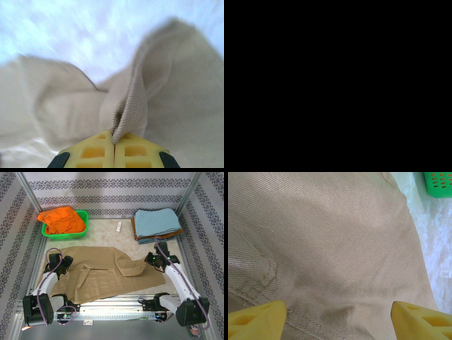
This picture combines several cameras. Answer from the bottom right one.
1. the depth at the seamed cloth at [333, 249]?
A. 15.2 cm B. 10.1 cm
A
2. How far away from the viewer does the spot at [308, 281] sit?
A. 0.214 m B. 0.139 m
B
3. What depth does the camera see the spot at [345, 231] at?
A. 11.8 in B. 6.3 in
B
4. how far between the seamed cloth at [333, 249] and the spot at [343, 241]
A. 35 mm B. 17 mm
B
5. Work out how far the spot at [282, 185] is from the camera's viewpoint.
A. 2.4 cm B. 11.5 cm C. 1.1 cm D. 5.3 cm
B
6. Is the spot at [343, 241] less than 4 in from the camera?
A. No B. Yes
A
